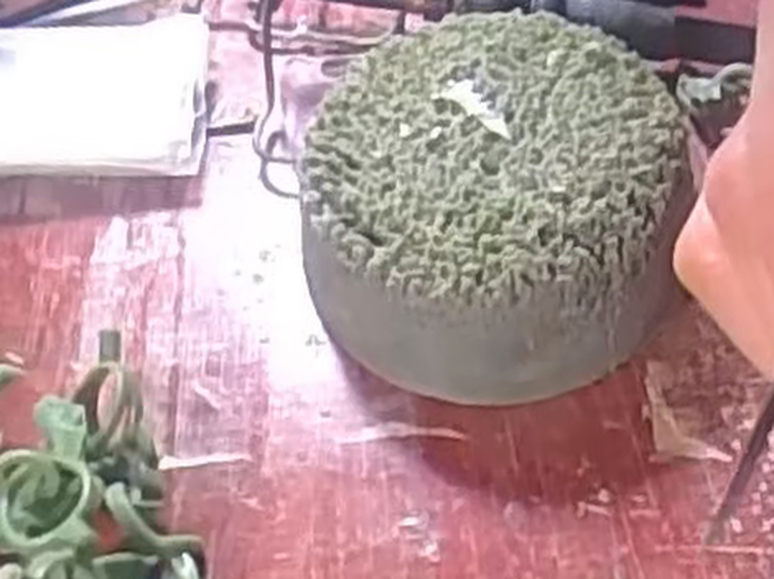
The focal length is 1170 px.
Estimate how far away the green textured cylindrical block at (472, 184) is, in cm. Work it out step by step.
Edge pixels: (298, 189), (695, 189)
Actual size ≈ 10.9 cm
Apparent size = 695 − 298 = 397 px
Depth = focal length × actual size / apparent size = 1170 × 10.9 / 397 = 32.1 cm
